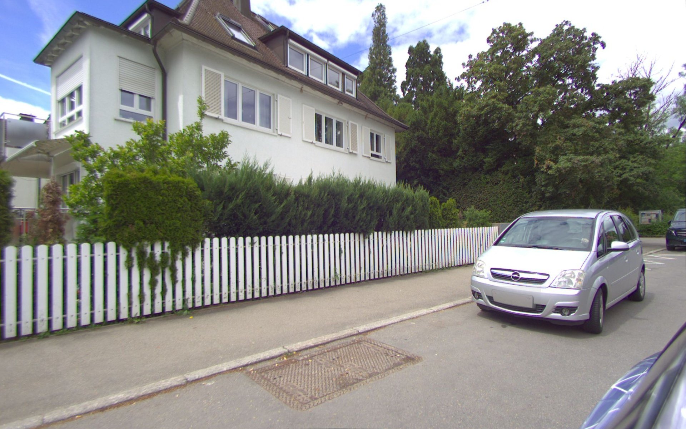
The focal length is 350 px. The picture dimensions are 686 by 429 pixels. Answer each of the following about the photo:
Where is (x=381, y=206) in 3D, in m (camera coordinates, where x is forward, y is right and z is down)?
(8.10, 0.98, -0.08)

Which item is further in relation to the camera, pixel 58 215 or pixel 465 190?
pixel 465 190

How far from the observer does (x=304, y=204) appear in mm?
6798

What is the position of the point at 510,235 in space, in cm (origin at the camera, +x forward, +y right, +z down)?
(607, 294, 41)

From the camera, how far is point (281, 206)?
20.6ft

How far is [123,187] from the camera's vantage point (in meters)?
4.81

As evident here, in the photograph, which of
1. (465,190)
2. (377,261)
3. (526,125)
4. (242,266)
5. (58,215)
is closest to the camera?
(58,215)

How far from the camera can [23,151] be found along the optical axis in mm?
9747

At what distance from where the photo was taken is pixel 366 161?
17.7 meters

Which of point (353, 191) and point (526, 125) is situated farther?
point (526, 125)

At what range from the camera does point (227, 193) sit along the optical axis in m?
5.82

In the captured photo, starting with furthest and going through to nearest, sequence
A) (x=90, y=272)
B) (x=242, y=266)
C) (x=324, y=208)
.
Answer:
(x=324, y=208) → (x=242, y=266) → (x=90, y=272)

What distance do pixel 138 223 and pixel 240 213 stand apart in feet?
5.04

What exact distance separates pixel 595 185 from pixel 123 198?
68.0 feet

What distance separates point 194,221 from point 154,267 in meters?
0.83

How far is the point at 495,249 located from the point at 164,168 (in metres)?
5.97

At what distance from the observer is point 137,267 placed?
4.91 metres

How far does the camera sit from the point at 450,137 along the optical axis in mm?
20231

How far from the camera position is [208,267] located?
19.5ft

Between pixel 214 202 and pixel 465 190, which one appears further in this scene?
pixel 465 190

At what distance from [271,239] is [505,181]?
15.7 meters

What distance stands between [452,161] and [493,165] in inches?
97.0

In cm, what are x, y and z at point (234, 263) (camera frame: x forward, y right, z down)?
(582, -171, 83)
